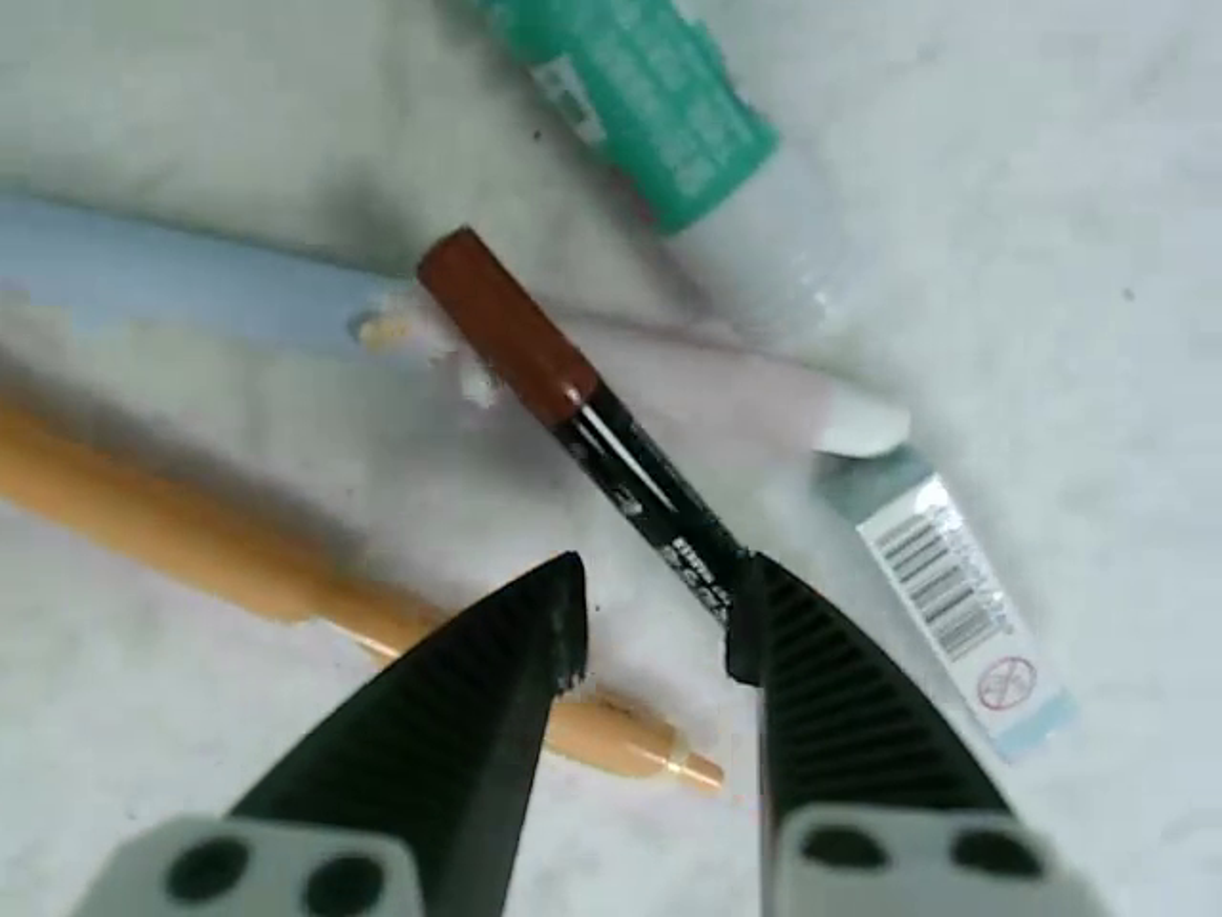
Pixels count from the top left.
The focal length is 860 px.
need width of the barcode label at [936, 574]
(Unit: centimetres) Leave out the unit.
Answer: 1.4
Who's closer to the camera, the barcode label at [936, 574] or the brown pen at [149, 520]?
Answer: brown pen
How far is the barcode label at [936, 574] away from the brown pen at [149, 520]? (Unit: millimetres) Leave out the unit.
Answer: 130
